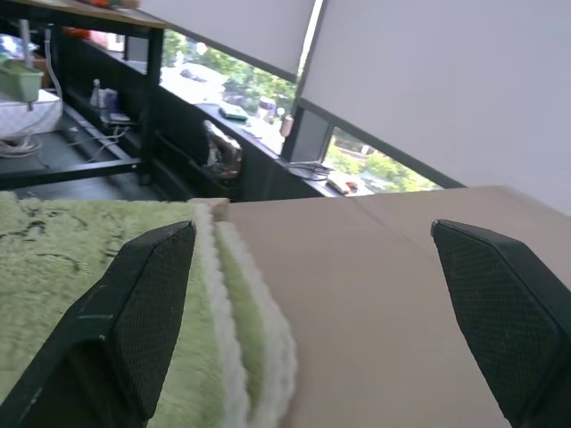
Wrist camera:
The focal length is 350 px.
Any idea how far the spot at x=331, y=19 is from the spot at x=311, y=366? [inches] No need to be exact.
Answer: roughly 42 inches
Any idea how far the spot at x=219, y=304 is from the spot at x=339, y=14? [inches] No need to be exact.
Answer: roughly 41 inches
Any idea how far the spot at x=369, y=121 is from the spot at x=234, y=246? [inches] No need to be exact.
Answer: roughly 32 inches
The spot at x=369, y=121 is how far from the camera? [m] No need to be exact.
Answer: roughly 0.98 metres
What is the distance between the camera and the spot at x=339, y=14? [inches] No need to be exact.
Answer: roughly 40 inches
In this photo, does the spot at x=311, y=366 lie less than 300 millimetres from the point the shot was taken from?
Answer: yes
